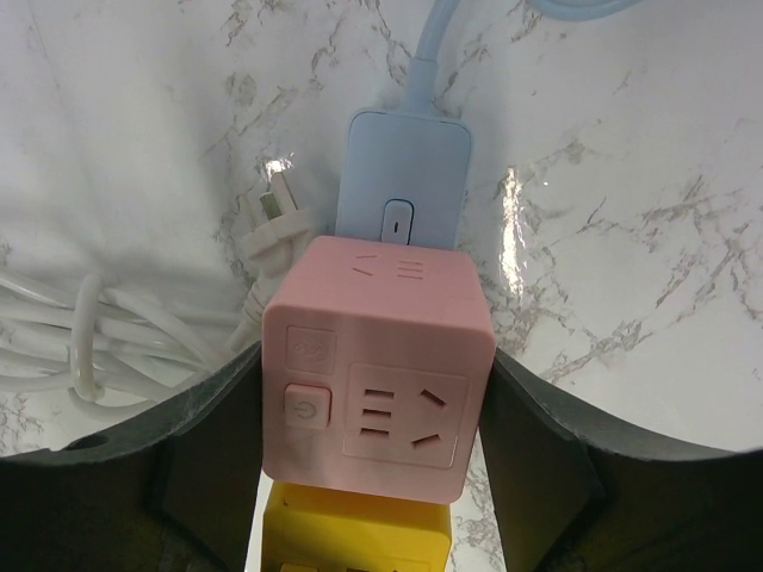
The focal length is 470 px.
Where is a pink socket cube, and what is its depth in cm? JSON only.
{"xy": [379, 340], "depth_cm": 11.6}
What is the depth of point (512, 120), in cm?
17.9
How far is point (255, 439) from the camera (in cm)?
12.2
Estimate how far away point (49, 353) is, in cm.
23.6
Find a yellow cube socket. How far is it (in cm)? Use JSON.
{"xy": [316, 529], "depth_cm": 13.9}
